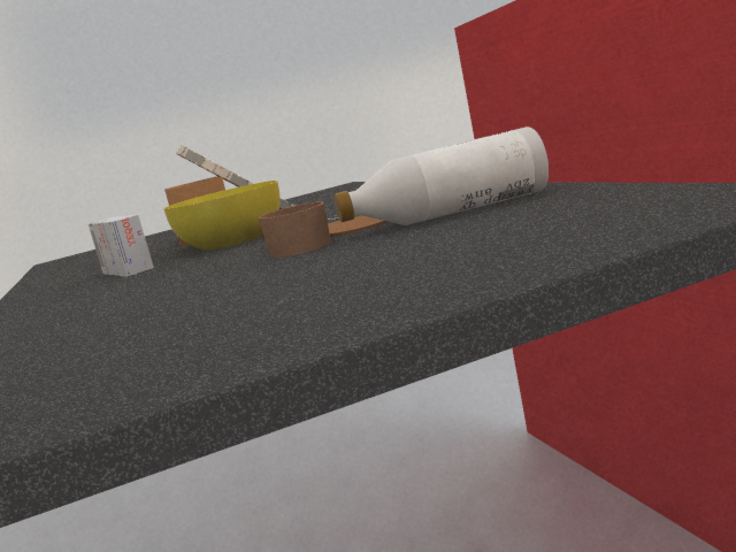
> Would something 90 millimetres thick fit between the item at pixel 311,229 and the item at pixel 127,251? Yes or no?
Yes
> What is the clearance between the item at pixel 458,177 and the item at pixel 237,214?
160 millimetres
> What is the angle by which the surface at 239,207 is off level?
82°
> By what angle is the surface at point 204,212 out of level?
86°
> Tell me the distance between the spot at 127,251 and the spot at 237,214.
139 millimetres
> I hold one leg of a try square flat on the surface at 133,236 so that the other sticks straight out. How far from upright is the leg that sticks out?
90°
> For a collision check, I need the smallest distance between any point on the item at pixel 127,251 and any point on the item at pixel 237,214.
44 millimetres
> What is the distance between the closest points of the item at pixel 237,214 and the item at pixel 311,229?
98 millimetres
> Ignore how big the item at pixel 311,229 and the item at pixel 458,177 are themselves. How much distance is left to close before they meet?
11 millimetres
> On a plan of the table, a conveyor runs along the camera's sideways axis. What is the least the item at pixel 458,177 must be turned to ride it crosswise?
81°
